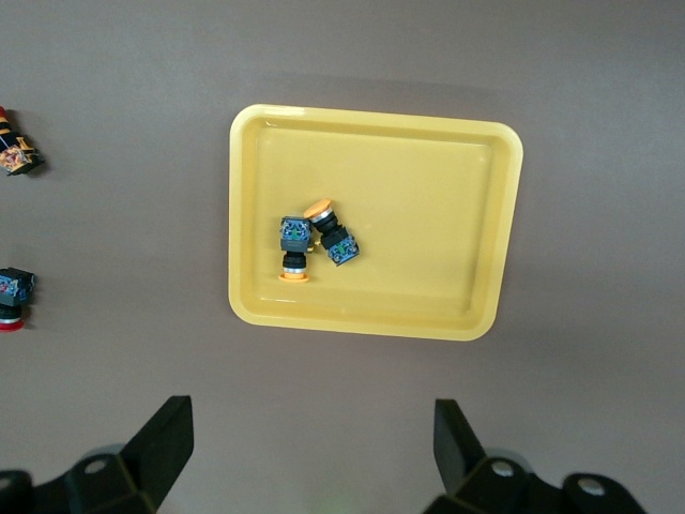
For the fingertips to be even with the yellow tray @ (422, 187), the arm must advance 356 millimetres.
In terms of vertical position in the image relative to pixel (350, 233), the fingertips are further down.
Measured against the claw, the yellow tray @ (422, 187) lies right.
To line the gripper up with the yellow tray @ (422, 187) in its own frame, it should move 108 millimetres to the right and 106 millimetres up.
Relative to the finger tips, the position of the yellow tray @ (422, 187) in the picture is higher.
